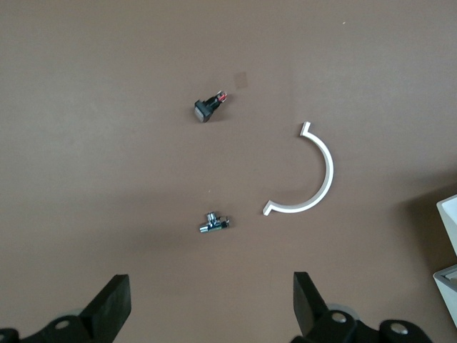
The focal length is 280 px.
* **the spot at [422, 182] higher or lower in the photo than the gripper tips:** higher
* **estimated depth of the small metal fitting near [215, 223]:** 54.6cm
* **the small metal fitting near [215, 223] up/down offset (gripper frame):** down: 6.7cm
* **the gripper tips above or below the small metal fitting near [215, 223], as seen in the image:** below
